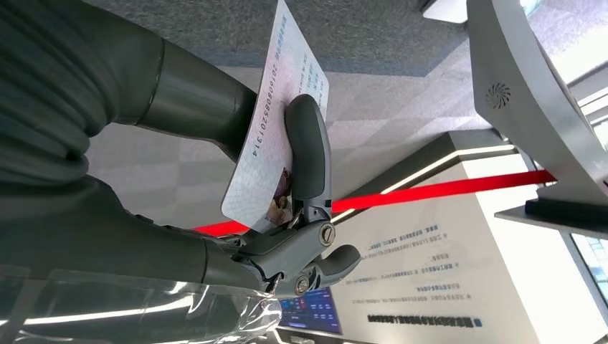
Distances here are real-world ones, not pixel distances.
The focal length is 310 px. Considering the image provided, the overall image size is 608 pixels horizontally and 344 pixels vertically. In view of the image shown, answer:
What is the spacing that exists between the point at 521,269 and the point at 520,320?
43.2 cm

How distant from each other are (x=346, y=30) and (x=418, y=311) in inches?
131.66

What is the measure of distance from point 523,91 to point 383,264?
3296mm

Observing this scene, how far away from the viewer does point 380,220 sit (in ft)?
13.166

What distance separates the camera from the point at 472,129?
10.656 ft

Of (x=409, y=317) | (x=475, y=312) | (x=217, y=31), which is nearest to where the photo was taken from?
(x=217, y=31)

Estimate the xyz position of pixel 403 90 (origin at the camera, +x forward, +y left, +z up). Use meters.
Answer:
(2.039, -0.659, 0.566)

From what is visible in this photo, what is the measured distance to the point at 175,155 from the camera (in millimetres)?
2004

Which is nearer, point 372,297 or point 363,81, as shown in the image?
point 363,81

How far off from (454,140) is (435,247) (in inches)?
45.94

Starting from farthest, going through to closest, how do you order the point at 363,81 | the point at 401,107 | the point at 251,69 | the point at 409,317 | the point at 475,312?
the point at 409,317 → the point at 475,312 → the point at 401,107 → the point at 363,81 → the point at 251,69

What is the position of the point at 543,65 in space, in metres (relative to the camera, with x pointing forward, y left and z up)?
(1.154, -0.905, 0.418)

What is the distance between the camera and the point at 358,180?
12.554ft

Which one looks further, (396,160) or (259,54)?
(396,160)

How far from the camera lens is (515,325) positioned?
2.676 metres

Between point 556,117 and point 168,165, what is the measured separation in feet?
6.857

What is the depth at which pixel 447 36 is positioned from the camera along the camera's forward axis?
161.2 cm

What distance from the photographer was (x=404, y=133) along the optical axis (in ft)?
9.189

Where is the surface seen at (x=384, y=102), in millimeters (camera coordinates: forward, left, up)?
(2128, -559, 511)

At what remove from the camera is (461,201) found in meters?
3.043

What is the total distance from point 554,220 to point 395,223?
114.36 inches

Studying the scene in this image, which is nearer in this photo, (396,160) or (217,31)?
(217,31)

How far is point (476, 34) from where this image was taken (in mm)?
1194
